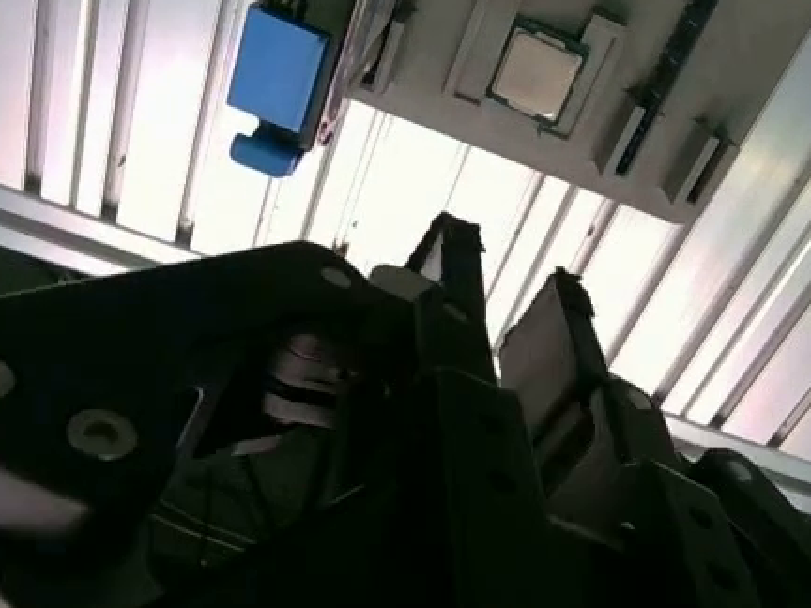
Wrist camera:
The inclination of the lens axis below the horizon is 60 deg.
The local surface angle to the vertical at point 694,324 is 90 deg.
